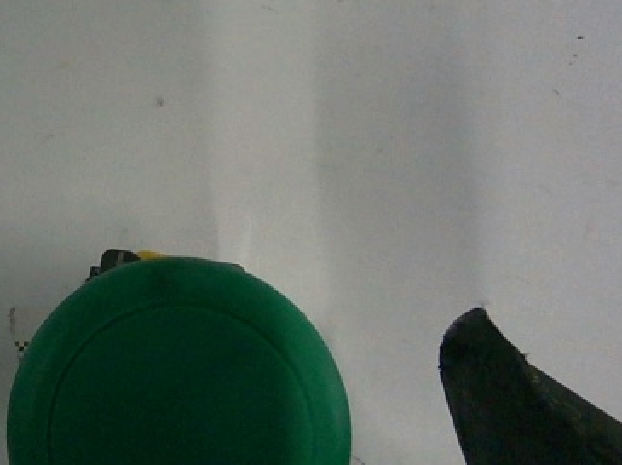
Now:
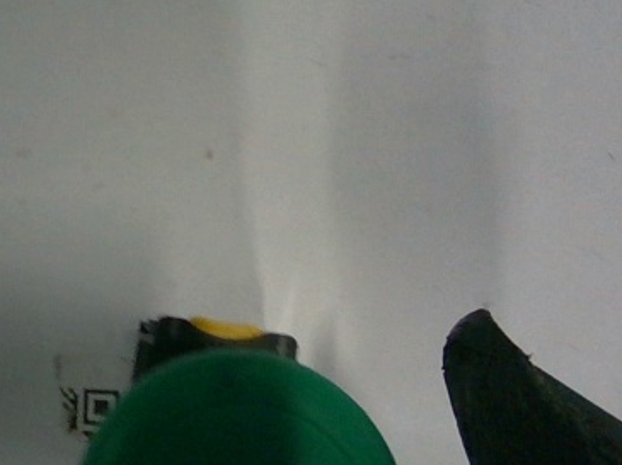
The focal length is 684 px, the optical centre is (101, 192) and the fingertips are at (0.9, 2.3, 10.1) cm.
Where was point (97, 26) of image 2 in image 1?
out of view
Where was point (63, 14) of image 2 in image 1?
out of view
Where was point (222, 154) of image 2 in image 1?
[173, 102]
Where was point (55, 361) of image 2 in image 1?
[9, 316]
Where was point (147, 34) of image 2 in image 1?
out of view
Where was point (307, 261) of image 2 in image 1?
[262, 206]
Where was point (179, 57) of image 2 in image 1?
[128, 6]
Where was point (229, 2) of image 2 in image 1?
out of view
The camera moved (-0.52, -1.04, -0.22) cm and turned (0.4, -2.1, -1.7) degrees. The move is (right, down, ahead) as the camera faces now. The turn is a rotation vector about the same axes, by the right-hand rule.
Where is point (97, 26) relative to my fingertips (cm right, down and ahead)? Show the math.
In image 1: out of view, so can't triangulate
Estimated depth: about 16.4 cm
Right of the camera = (x - centre x) * depth / focal length = (97 - 101) * 16.4 / 684 = -0.1 cm
Down from the camera = (y - centre y) * depth / focal length = (26 - 192) * 16.4 / 684 = -4.0 cm
Offset = (right, down, depth) - fingertips = (-0.1, -4.0, 16.4) - (0.9, 2.3, 10.1) = (-1.0, -6.3, 6.3) cm
Between the fingers? no
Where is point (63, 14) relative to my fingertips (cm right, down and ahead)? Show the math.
In image 1: out of view, so can't triangulate
Estimated depth: about 16.6 cm
Right of the camera = (x - centre x) * depth / focal length = (63 - 101) * 16.6 / 684 = -0.9 cm
Down from the camera = (y - centre y) * depth / focal length = (14 - 192) * 16.6 / 684 = -4.3 cm
Offset = (right, down, depth) - fingertips = (-0.9, -4.3, 16.6) - (0.9, 2.3, 10.1) = (-1.8, -6.6, 6.5) cm
Between the fingers? no
